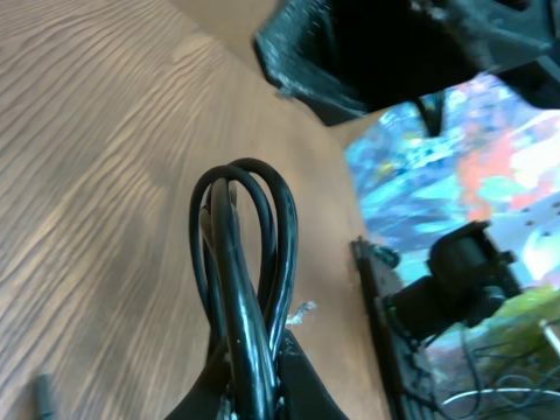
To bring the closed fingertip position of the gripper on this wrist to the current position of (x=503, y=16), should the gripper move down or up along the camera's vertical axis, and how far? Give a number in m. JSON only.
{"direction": "up", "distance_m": 0.095}

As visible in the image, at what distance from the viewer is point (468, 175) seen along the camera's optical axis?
101.6cm

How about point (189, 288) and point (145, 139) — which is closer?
point (189, 288)

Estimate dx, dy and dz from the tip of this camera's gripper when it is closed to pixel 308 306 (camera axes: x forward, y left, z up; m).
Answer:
(0.316, -0.035, -0.070)

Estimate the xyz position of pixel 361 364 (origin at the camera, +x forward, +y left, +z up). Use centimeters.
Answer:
(40.9, -8.7, -16.6)

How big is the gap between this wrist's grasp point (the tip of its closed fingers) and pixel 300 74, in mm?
92

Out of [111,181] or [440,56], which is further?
[111,181]

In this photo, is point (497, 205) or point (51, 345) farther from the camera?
point (497, 205)

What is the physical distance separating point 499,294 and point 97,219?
1.243 ft

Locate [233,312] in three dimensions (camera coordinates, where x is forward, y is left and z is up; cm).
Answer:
(7.2, 0.9, -1.9)

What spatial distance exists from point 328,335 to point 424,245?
837 millimetres

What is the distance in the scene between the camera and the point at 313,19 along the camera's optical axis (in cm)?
15.3

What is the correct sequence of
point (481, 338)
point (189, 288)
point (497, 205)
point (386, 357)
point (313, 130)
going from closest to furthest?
point (189, 288)
point (386, 357)
point (313, 130)
point (497, 205)
point (481, 338)

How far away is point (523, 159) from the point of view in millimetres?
973

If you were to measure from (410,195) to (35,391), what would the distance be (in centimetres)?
100.3

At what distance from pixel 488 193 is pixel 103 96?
3.243ft

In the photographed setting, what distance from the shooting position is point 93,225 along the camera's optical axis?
0.932ft

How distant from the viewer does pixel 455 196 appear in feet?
3.464

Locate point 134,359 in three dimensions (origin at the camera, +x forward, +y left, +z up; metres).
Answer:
(0.241, 0.094, -0.097)

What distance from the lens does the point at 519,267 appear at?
38.7 centimetres

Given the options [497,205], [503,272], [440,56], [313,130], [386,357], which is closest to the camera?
[440,56]

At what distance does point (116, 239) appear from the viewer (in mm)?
291

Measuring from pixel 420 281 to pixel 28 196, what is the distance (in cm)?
40.4

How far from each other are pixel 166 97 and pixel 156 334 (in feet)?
1.082

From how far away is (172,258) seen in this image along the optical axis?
31.8cm

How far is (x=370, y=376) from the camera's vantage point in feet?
1.341

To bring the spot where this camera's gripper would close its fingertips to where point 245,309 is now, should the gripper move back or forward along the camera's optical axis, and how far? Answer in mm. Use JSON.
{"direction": "back", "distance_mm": 23}
